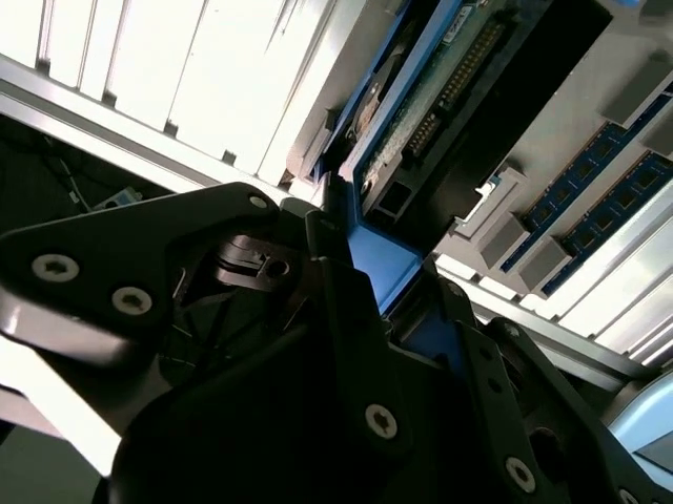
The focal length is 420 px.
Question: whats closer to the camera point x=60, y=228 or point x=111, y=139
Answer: point x=60, y=228

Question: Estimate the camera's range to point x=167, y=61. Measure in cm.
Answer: 24.4

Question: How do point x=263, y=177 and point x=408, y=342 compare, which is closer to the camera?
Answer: point x=408, y=342

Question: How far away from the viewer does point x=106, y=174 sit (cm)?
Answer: 115.8

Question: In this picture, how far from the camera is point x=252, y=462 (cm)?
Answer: 5.8

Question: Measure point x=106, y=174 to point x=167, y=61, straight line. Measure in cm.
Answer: 106.7

